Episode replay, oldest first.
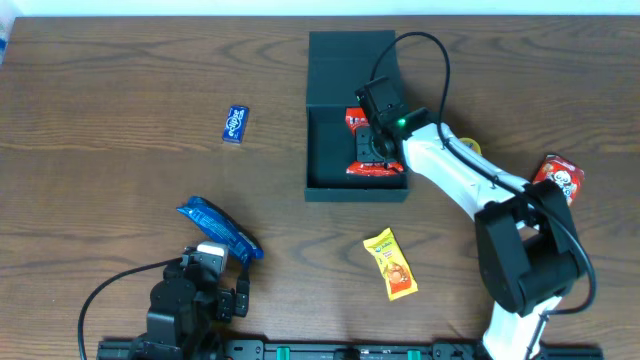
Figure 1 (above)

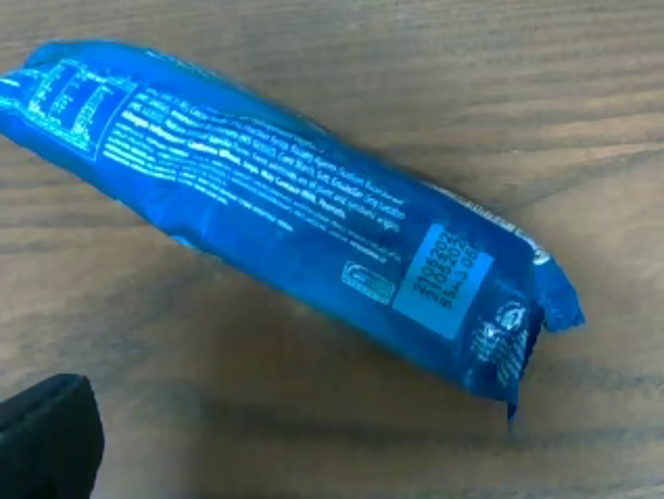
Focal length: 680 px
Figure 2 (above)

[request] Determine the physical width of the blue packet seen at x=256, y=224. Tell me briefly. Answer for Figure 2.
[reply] Around 4.3 cm across.
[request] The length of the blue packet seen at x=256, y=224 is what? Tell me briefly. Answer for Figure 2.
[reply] Maybe 15.7 cm.
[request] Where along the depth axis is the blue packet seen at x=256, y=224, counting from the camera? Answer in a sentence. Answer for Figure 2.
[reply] It's 17.6 cm away.
